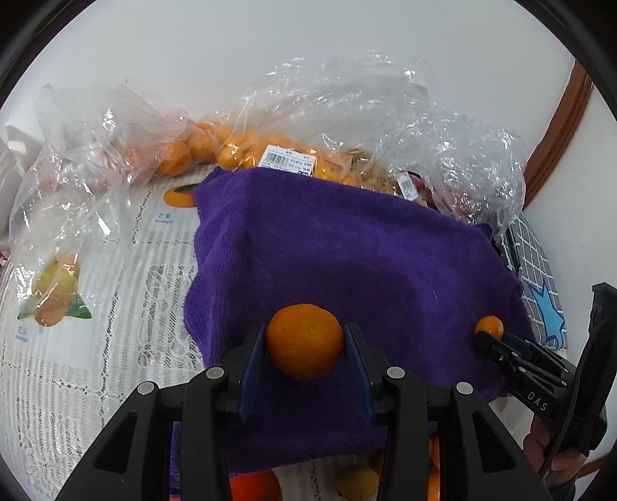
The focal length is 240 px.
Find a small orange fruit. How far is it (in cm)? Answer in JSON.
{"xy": [305, 341], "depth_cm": 10.4}
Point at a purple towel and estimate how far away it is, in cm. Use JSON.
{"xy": [386, 263], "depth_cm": 21.5}
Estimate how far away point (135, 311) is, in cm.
12.7
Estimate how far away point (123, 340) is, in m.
0.11
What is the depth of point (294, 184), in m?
0.20
